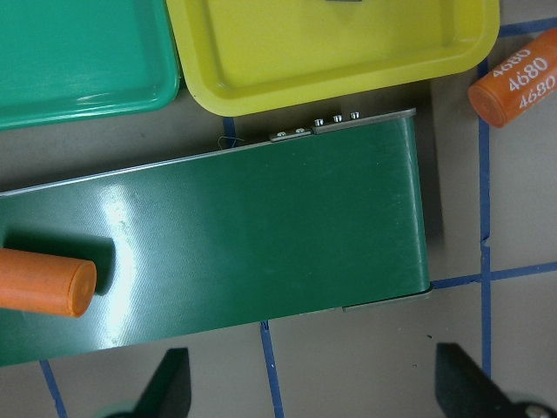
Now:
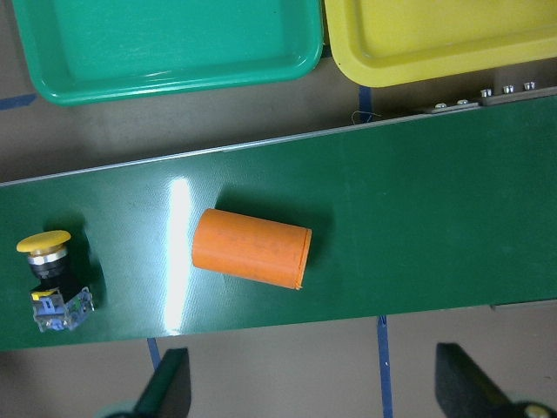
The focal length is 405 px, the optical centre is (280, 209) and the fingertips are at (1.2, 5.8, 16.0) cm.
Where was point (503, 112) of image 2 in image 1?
[330, 140]
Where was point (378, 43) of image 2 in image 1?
[234, 75]
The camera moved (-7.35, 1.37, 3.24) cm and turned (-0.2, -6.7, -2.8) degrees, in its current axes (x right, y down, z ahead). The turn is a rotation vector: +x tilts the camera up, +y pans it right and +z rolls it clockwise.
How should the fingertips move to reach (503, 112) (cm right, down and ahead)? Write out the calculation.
Match in image 1: (330, 140)
Lens distortion: small
Corrected for the turn = (330, 140) rotated by (0.2, 6.7, 2.8) degrees = (383, 141)
Disparity in x = 383 - 503 = -120 px
Pixels from centre = 383 - 280 = 103 px
Depth = (focal length * move right - pixels from centre * move ahead) / disparity = (405 * (-7.35) - 103 * 3.24) / (-120) = (-2976.75 - 333.72) / (-120) = -3310.47 / (-120) = 27.6 cm
Right of the camera = (x - centre x) * depth / focal length = (503 - 280) * 27.6 / 405 = 15.2 cm
Down from the camera = (y - centre y) * depth / focal length = (112 - 209) * 27.6 / 405 = -6.6 cm
Offset = (right, down, depth) - fingertips = (15.2, -6.6, 27.6) - (1.2, 5.8, 16.0) = (14.0, -12.4, 11.6) cm
Between the fingers? no
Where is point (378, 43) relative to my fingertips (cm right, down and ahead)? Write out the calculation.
Match in image 1: (234, 75)
Lens distortion: small
Corrected for the turn = (234, 75) rotated by (0.2, 6.7, 2.8) degrees = (288, 73)
Disparity in x = 288 - 378 = -90 px
Pixels from centre = 288 - 280 = 8 px
Depth = (focal length * move right - pixels from centre * move ahead) / disparity = (405 * (-7.35) - 8 * 3.24) / (-90) = (-2976.75 - 25.92) / (-90) = -3002.67 / (-90) = 33.4 cm
Right of the camera = (x - centre x) * depth / focal length = (378 - 280) * 33.4 / 405 = 8.1 cm
Down from the camera = (y - centre y) * depth / focal length = (43 - 209) * 33.4 / 405 = -13.7 cm
Offset = (right, down, depth) - fingertips = (8.1, -13.7, 33.4) - (1.2, 5.8, 16.0) = (6.9, -19.5, 17.4) cm
Between the fingers? no
